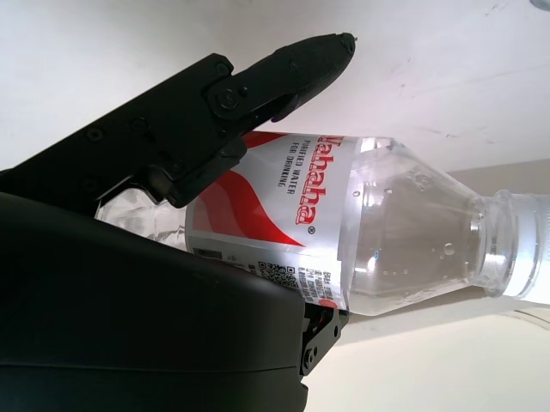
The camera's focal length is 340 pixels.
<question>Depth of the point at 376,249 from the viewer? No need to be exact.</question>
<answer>about 9 cm</answer>
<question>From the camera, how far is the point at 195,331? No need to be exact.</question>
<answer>about 6 cm</answer>
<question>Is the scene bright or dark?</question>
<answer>The scene is brightly lit, with a pale background.</answer>
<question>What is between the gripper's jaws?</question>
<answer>A clear plastic bottle is between the black gripper jaws.</answer>
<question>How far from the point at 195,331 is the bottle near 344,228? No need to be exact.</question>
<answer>about 5 cm</answer>
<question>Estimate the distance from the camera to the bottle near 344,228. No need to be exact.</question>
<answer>about 9 cm</answer>
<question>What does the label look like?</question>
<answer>The label is silvery with red curved bands, red lettering and a QR code.</answer>
